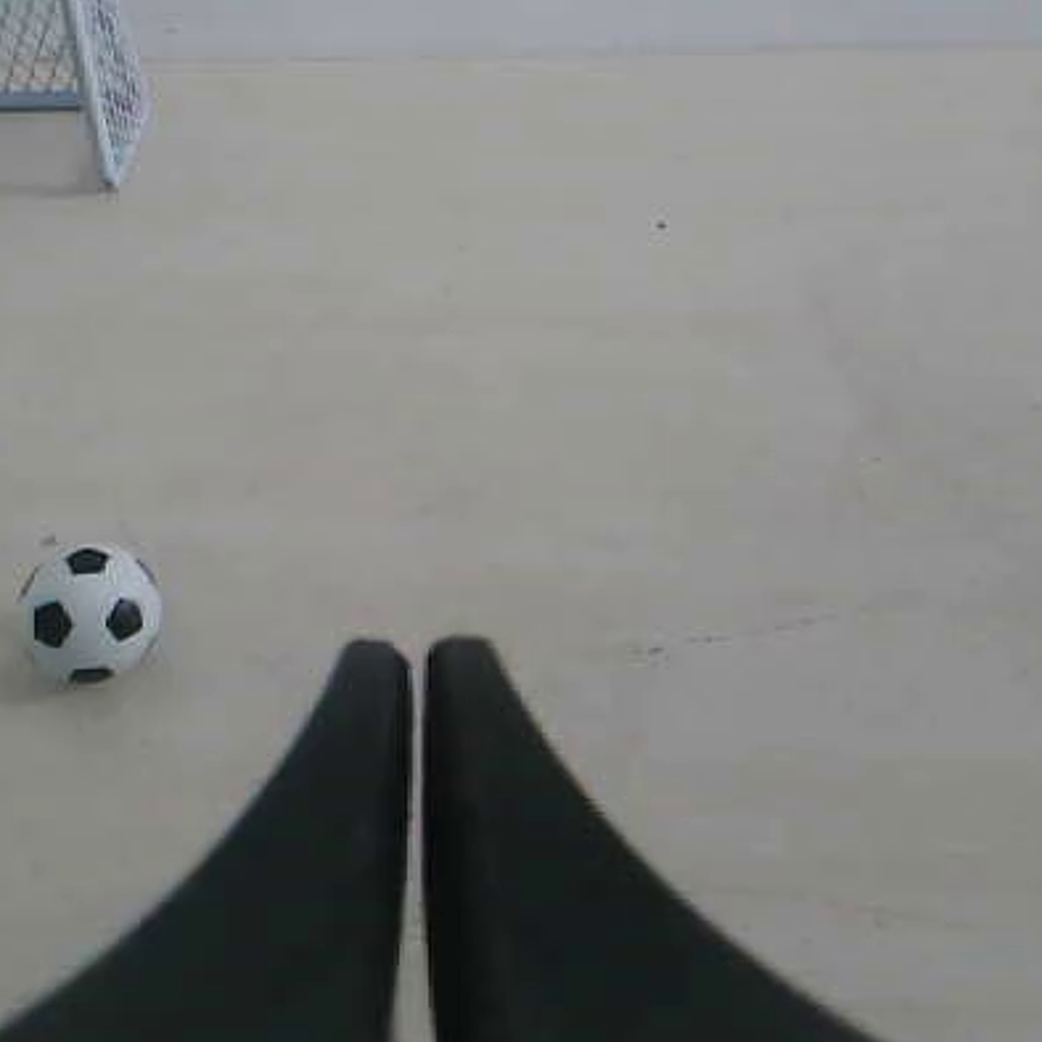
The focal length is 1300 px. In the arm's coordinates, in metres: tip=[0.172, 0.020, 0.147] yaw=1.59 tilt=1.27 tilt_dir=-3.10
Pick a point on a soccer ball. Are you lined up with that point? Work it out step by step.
Soccer ball: at (88, 609)
Going straight down, the gripper lands: below the picture
Gap right in the picture ≈ -0.091 m
Gap up in the picture ≈ 0.148 m
Picture right, in the arm's axes = (cos(yaw), sin(yaw)) = (cos(1.59), sin(1.59)) = (-0.019, 1.000)
Picture up, in the arm's axes = (-sin(yaw), cos(yaw)) = (-1.000, -0.019)
Move = gap right * picture right + gap up * picture up = -0.091 * (-0.019, 1.000) + 0.148 * (-1.000, -0.019) = (-0.146, -0.094) m
Goal = tip + move = (0.172, 0.020) + (-0.146, -0.094) = (0.026, -0.074) m
Length of the move = sqrt((-0.146)^2 + (-0.094)^2) = 0.174 m
Lined up (within 0.02 m)? 0.174 >= 0.02, so no
